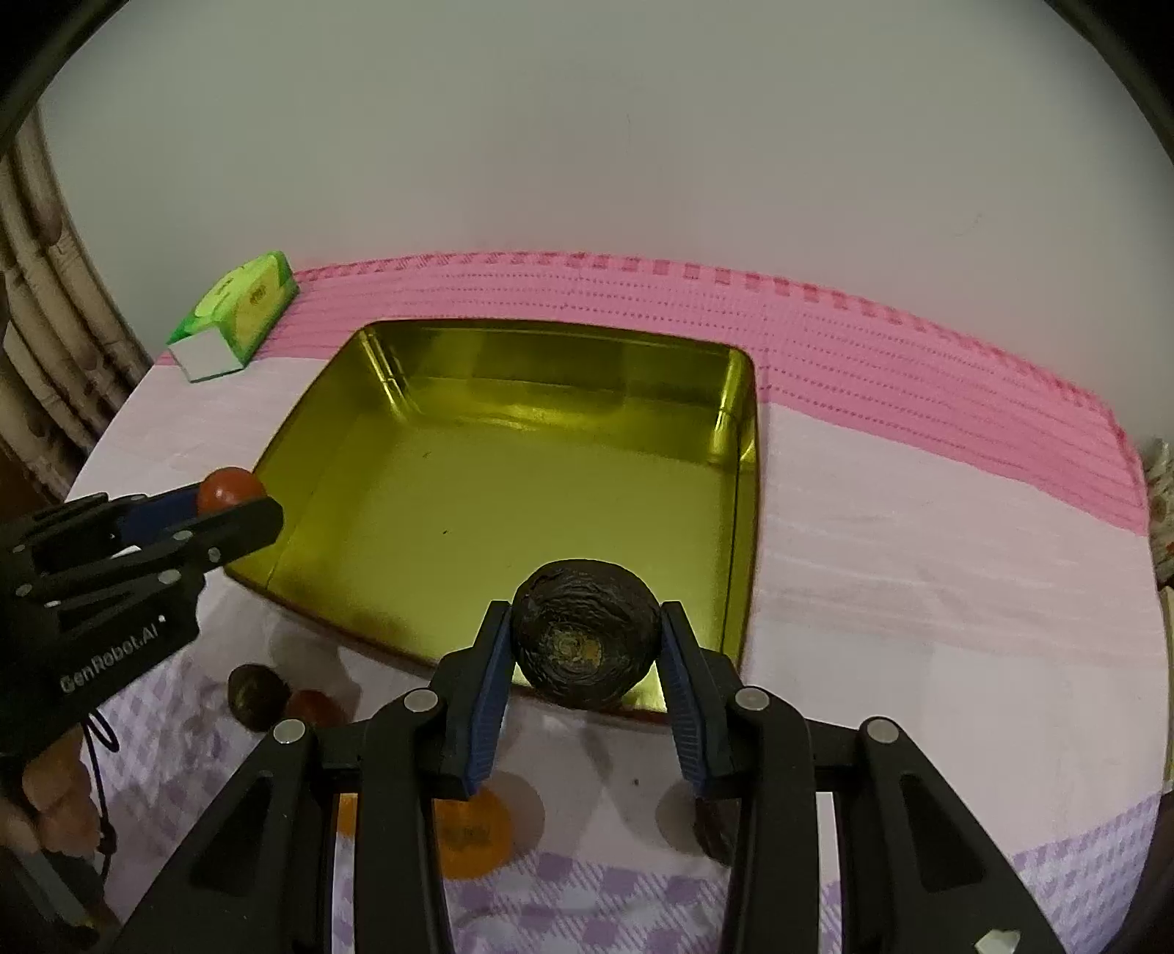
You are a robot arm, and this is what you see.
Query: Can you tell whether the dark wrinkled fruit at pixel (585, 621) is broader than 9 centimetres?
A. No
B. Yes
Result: A
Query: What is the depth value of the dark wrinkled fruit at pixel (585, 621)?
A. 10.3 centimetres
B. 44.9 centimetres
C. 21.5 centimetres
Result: A
